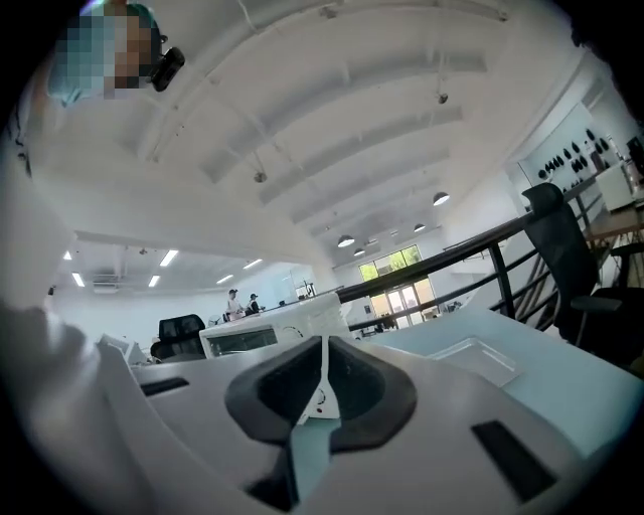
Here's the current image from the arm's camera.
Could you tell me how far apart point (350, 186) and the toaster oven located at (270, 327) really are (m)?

4.25 m

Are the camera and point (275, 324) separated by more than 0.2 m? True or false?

True

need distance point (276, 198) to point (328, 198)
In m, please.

1.43 m

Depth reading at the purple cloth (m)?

Not in view

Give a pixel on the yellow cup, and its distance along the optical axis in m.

Not found

